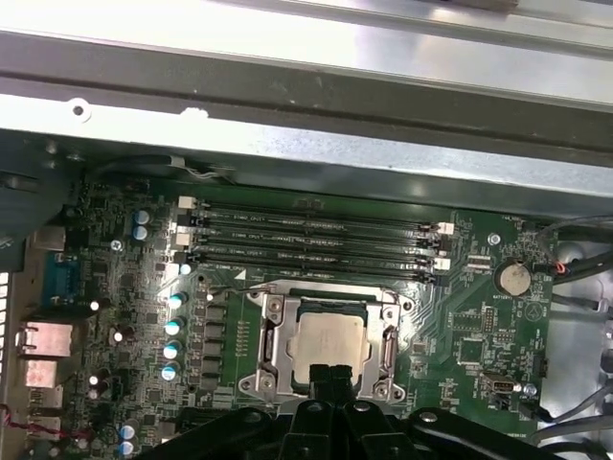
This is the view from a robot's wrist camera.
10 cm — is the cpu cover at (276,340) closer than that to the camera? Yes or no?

no

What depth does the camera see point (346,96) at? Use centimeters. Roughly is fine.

8 cm

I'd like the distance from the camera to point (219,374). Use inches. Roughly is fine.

9 in

